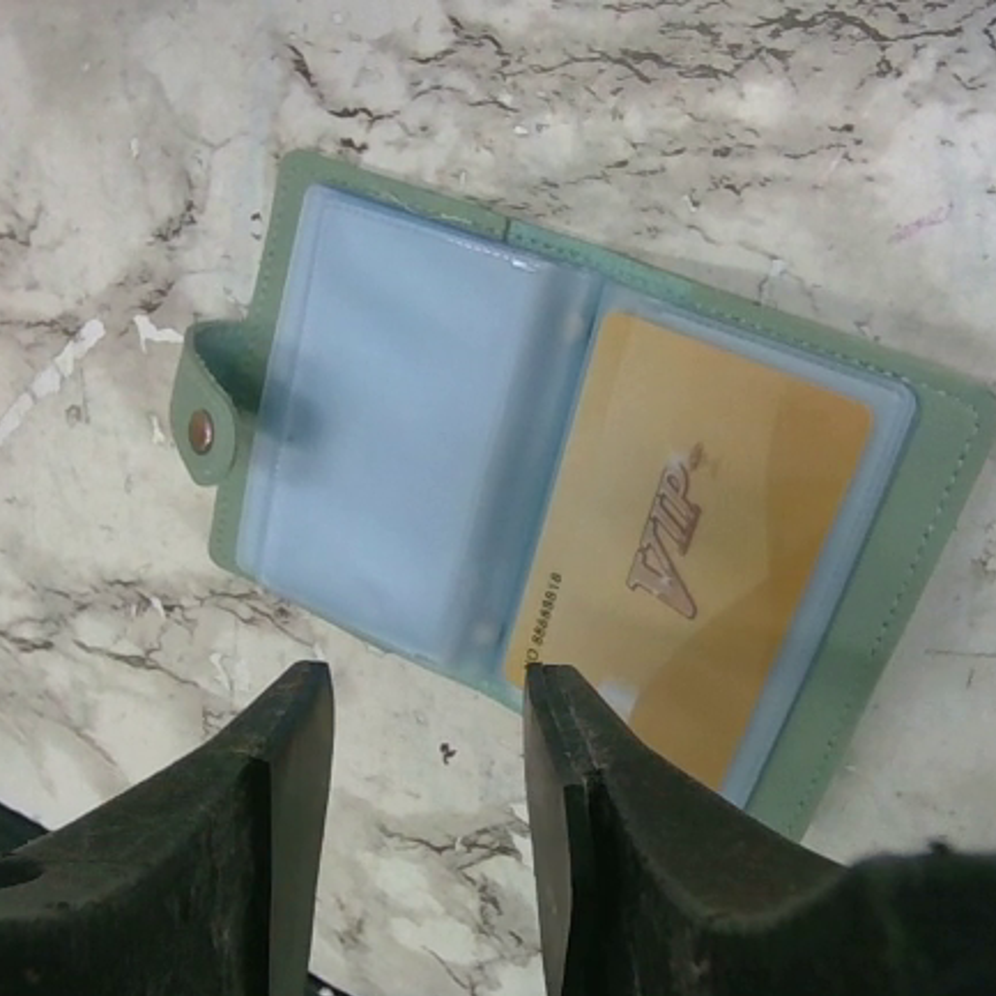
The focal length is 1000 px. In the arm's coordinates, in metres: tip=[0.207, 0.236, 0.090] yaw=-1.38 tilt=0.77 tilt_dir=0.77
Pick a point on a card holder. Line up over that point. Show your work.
Card holder: pixel (553, 461)
Going straight down, the gripper lands at: (587, 576)
Error right in the image ≈ -0.009 m
Error up in the image ≈ 0.023 m
Image right, in the arm's axes = (cos(yaw), sin(yaw)) = (cos(-1.38), sin(-1.38)) = (0.190, -0.982)
Image up, in the arm's axes = (-sin(yaw), cos(yaw)) = (0.982, 0.190)
Move = error right × image right + error up × image up = -0.009 × (0.190, -0.982) + 0.023 × (0.982, 0.190) = (0.021, 0.013) m
Target = tip + move = (0.207, 0.236) + (0.021, 0.013) = (0.228, 0.249) m
Length of the move = √(0.021² + 0.013²) = 0.025 m
Lined up before moving (within 0.02 m)? 0.025 ≥ 0.02, so no
